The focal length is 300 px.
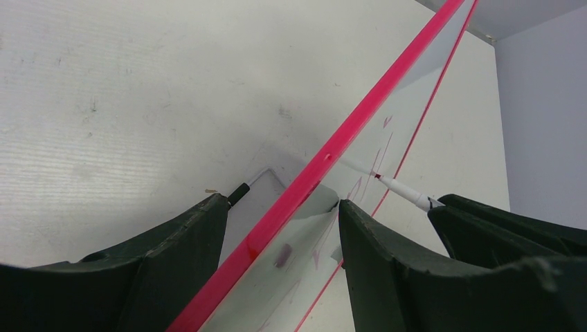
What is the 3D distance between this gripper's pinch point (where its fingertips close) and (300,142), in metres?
0.228

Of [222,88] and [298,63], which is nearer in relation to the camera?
[222,88]

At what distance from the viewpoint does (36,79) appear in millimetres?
235

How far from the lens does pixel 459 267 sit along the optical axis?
0.066m

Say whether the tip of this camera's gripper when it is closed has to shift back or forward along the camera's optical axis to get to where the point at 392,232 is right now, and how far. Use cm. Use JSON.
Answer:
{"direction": "back", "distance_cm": 5.2}

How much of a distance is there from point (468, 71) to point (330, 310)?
581 millimetres

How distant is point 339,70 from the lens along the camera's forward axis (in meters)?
0.422

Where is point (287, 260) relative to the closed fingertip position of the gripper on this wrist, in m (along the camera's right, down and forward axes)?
(0.003, 0.021, -0.023)

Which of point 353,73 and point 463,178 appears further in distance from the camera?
point 463,178

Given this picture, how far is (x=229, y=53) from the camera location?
13.02 inches

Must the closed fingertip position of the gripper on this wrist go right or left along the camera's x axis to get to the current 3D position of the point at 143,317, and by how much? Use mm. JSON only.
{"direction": "left", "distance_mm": 31}

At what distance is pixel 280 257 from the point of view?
0.373 feet

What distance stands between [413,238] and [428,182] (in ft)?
0.350

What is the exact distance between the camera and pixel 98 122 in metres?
0.255

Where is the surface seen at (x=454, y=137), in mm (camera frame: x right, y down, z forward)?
(318, -64, 581)

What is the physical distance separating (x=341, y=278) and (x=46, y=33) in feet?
1.290

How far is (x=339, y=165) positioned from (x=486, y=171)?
66.4 centimetres

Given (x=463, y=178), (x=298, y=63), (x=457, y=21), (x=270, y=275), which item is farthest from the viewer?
(x=463, y=178)

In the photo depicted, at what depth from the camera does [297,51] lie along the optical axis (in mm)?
384

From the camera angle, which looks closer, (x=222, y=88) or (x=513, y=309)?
(x=513, y=309)

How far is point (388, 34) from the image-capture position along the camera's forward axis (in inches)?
19.53

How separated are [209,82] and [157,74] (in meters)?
0.051

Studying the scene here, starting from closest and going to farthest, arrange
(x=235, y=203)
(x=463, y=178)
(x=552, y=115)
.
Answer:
(x=235, y=203)
(x=463, y=178)
(x=552, y=115)

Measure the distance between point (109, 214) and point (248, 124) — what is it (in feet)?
0.528

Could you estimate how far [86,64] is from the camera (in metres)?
0.254

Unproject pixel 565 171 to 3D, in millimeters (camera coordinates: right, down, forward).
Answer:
(591, 3, 638)

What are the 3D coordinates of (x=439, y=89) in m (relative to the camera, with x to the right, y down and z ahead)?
(0.282, -0.153, 0.569)
